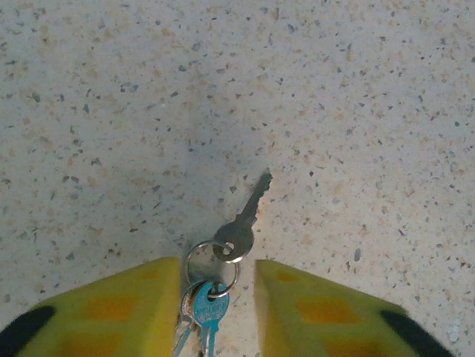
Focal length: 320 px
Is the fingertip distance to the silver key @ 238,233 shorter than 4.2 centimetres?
Yes.

